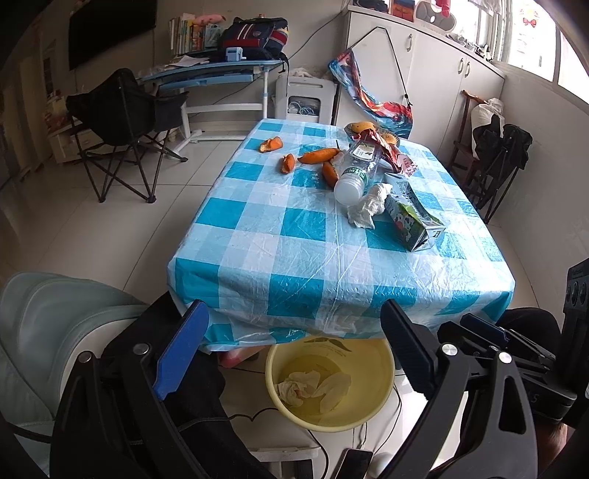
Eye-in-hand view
Is it point 328,116 or point 244,183 that's farther from the camera?
point 328,116

Can you tell me whether point 352,95 or point 255,345 is closer to the camera?
point 255,345

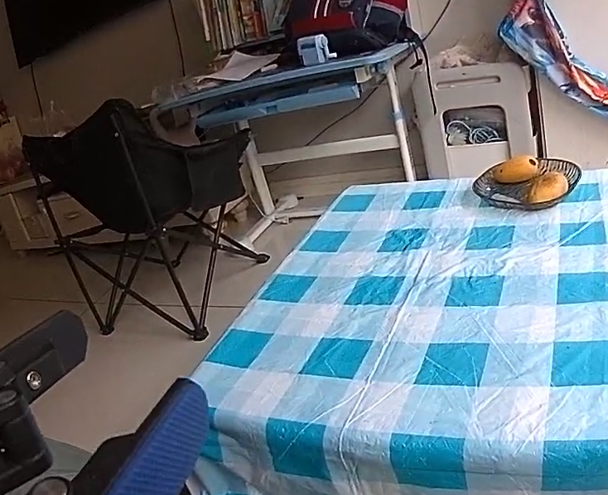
Is it point 516,97 or point 125,304 that's farther from the camera?
point 125,304

Can you tell me whether point 475,77 or point 349,331 is closer to the camera?
point 349,331

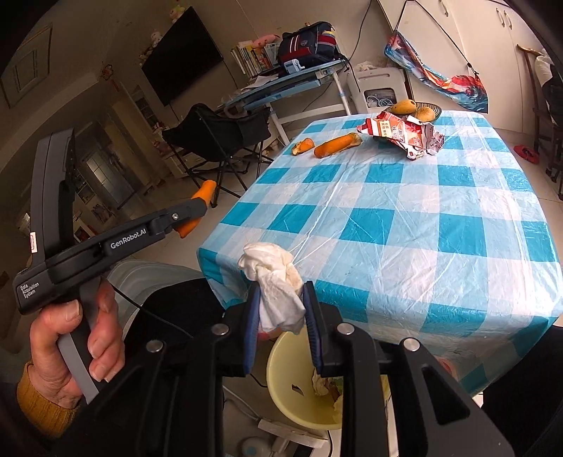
Is it point 131,320 or point 169,66 that's farther from the camera?
point 169,66

Can you tell me whether point 155,137 or point 217,298 is closer to the camera?
point 217,298

